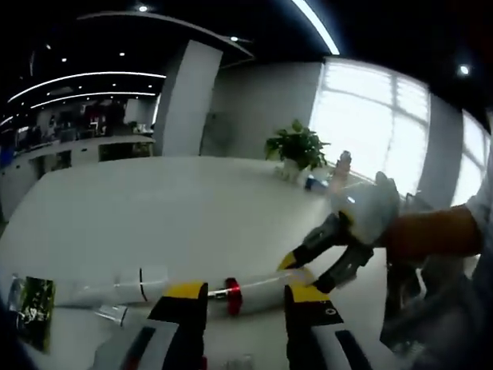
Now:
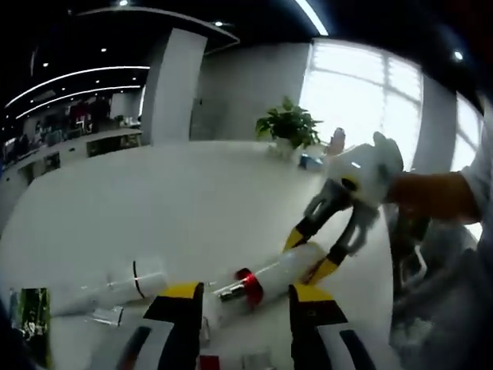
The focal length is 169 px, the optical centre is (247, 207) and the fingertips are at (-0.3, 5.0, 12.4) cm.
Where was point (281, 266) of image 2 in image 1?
[270, 284]
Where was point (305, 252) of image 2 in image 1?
[295, 274]
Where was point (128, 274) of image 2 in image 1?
[134, 278]
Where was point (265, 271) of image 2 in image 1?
[251, 286]
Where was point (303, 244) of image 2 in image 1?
[295, 268]
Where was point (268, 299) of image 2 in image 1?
[252, 310]
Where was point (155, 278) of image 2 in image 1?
[159, 285]
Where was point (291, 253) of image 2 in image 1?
[283, 274]
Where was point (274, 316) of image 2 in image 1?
[257, 327]
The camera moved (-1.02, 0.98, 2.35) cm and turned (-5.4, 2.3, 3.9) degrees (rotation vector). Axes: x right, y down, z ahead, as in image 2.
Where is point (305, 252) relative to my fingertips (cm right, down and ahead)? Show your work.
Same point in image 1: (295, 274)
Lens distortion: too large to triangulate
Depth by eye: about 19.9 cm
Right of the camera: about 7.3 cm
Down from the camera: about 5.7 cm
Offset = (right, down, depth) - fingertips = (7.3, 5.7, 19.9) - (-0.3, 5.0, 12.4) = (7.6, 0.7, 7.5) cm
Between the fingers? no
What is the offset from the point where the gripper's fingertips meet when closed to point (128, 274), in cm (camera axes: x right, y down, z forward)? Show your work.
Same point in image 1: (134, 278)
Lens distortion: too large to triangulate
Depth by eye: about 13.6 cm
Right of the camera: about -12.7 cm
Down from the camera: about 7.2 cm
Offset = (right, down, depth) - fingertips = (-12.7, 7.2, 13.6) - (-0.3, 5.0, 12.4) = (-12.4, 2.2, 1.2) cm
Between the fingers? no
